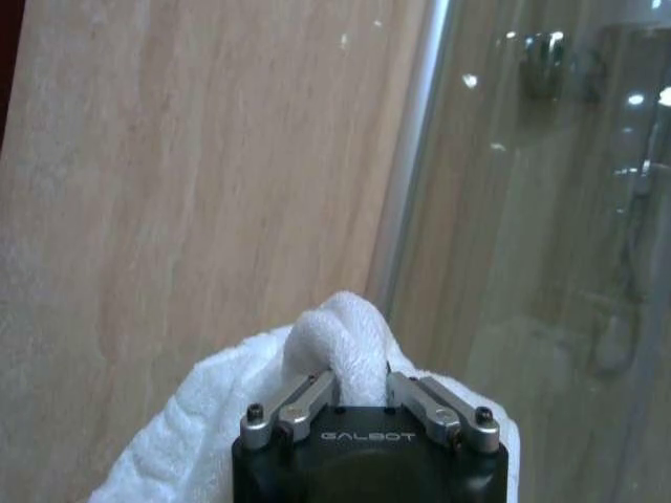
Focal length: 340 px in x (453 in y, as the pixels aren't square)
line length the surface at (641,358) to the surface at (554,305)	10.1 cm
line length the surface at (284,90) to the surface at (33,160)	23.3 cm
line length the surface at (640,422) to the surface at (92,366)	59.5 cm
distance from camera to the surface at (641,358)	41.7 cm
